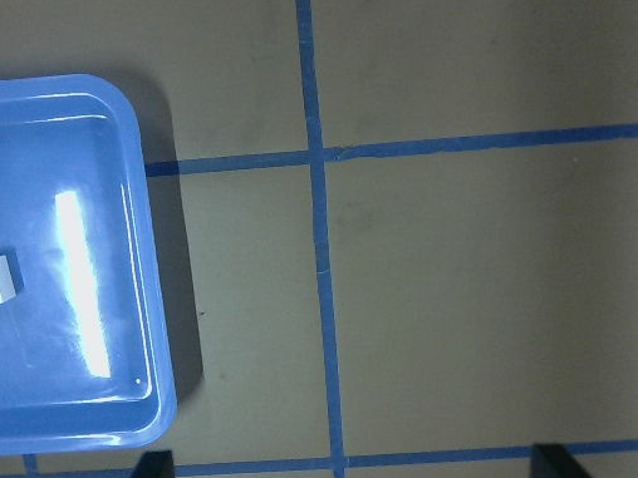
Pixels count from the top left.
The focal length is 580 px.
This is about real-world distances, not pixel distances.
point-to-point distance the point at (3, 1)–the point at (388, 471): 44.0 cm.
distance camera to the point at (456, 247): 42.1 cm.
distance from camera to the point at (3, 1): 39.2 cm.
